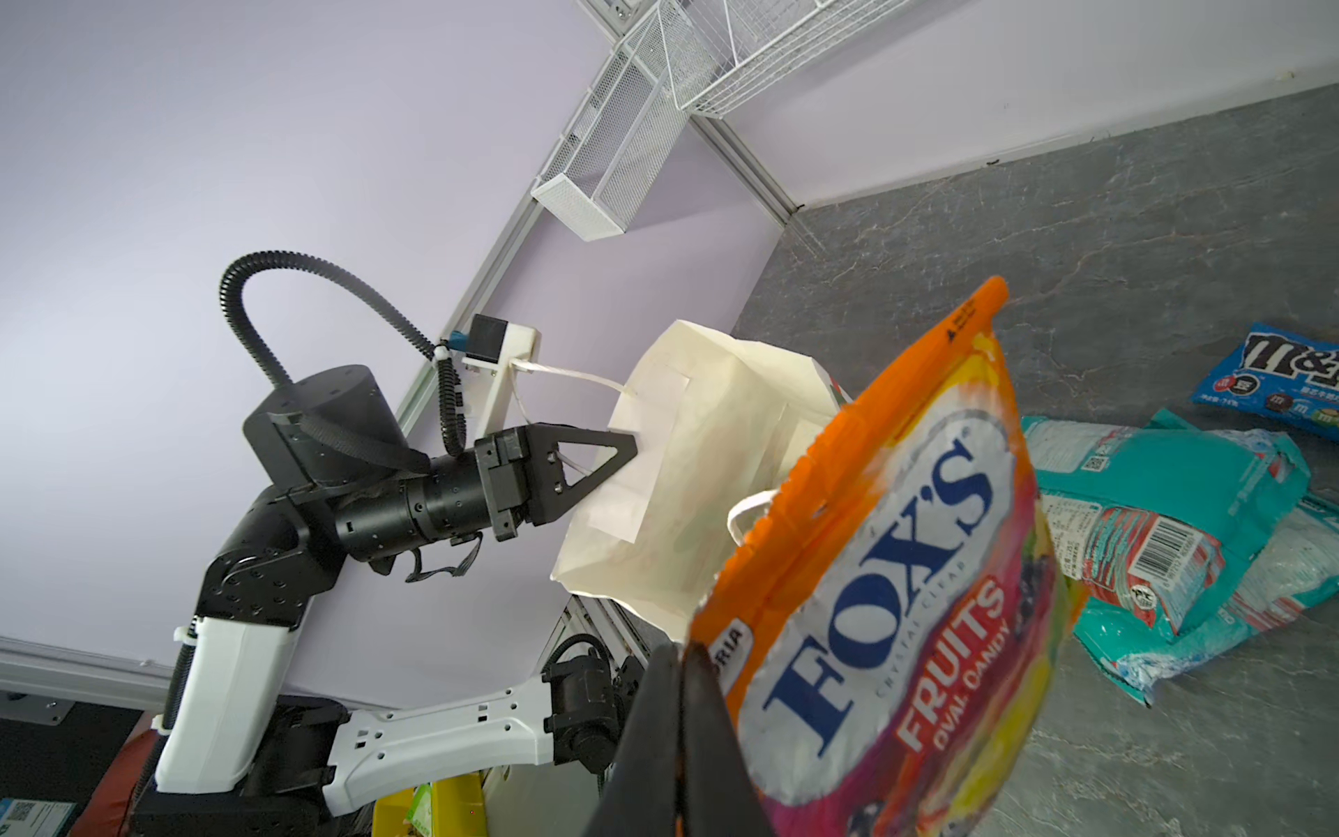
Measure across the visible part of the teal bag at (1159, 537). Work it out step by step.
Actual size ≈ 12.3 cm
Opposite edges: (1154, 630), (1167, 426)
Size in pixels = √((1167 - 1154)² + (630 - 426)²) = 204 px
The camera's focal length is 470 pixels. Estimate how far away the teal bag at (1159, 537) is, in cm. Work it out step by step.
Depth = focal length · actual size / size in pixels = 470 · 12.3 / 204 = 28.3 cm
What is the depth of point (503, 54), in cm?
65.3
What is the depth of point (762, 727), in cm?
9.4
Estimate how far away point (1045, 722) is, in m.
0.312
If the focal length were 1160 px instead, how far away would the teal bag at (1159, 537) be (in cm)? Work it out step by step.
Depth = focal length · actual size / size in pixels = 1160 · 12.3 / 204 = 69.9 cm
